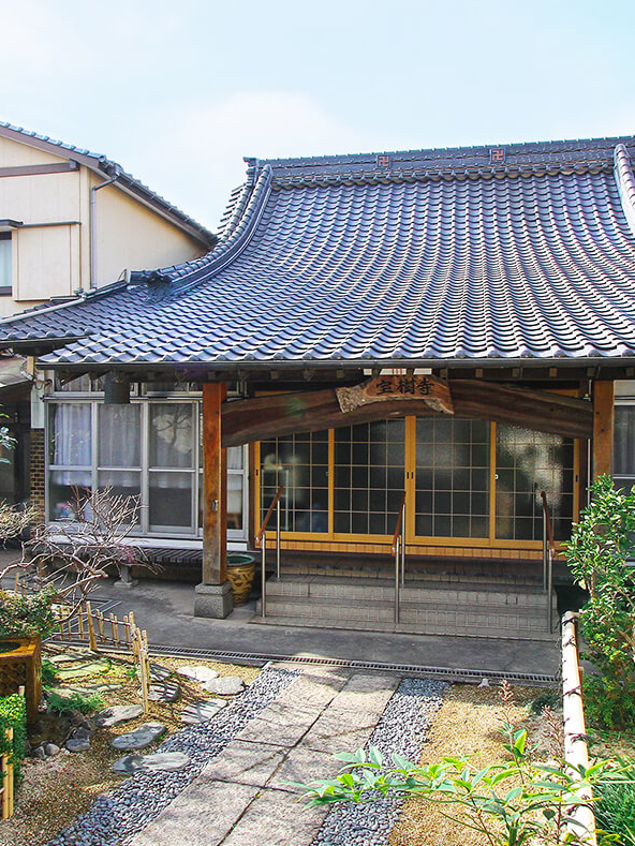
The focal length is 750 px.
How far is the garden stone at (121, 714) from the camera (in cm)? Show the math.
Endpoints: (94, 722), (142, 705)
True size ≈ 39.8 cm
Size in pixels = sqrt((142 - 94)^2 + (722 - 705)^2) = 51 px
Depth = focal length * true size / size in pixels = 750 * 39.8 / 51 = 585.3 cm
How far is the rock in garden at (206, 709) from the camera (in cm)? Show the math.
Endpoints: (179, 718), (228, 702)
True size ≈ 41.6 cm
Size in pixels = sqrt((228 - 179)^2 + (718 - 702)^2) = 52 px
Depth = focal length * true size / size in pixels = 750 * 41.6 / 52 = 600.0 cm
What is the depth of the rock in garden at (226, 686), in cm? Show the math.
Endpoints: (201, 686), (245, 686)
True size ≈ 38.3 cm
Size in pixels = 245 - 201 = 44 px
Depth = focal length * true size / size in pixels = 750 * 38.3 / 44 = 652.8 cm
